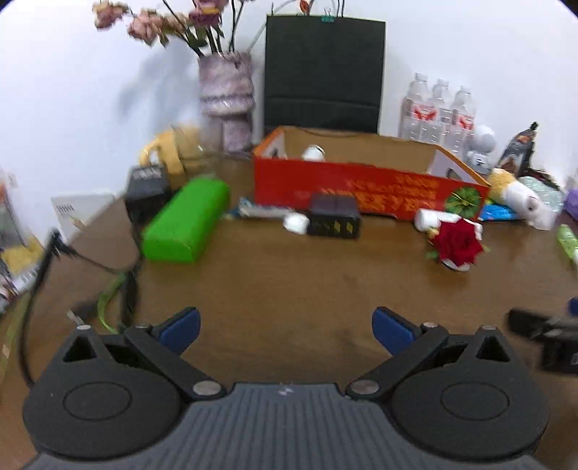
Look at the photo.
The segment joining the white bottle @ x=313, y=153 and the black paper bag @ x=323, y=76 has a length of twenty-two centimetres.
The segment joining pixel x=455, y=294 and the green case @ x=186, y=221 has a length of twenty-nine centimetres.
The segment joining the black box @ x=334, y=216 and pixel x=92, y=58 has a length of ninety-one centimetres.
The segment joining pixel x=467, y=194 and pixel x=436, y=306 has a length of nineteen centimetres.
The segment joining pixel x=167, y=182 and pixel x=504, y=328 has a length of forty-four centimetres.
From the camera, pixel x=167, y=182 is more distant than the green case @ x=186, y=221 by seven centimetres.
